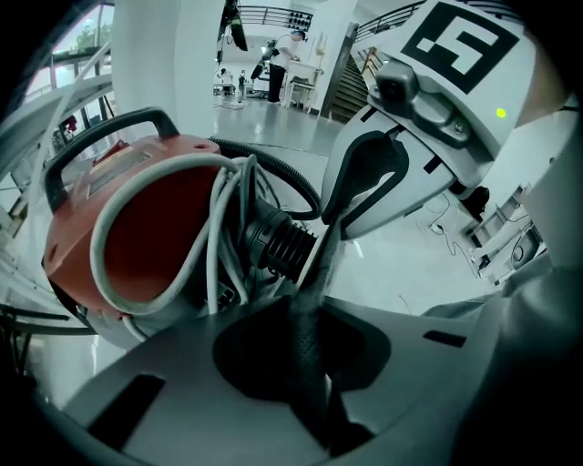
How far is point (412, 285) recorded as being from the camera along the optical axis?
0.556 metres

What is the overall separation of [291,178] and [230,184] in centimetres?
22.8

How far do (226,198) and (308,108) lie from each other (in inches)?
100.43

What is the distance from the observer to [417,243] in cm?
77.7

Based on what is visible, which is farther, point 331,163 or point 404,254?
point 404,254

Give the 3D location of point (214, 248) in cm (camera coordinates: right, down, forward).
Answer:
(-5.0, 1.1, 8.0)

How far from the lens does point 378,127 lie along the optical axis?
83mm

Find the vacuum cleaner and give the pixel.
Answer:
(137, 241)

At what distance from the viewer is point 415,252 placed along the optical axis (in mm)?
716

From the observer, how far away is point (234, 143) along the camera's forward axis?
0.783ft

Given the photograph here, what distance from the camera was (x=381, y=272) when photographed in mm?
559

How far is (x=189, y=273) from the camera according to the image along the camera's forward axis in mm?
71

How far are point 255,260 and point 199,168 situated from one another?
0.257 feet

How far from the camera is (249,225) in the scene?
10.6cm

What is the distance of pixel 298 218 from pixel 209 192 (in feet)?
1.648

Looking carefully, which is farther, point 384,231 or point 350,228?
point 384,231

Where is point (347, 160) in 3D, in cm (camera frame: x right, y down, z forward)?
(4.6, -5.9, 10.5)
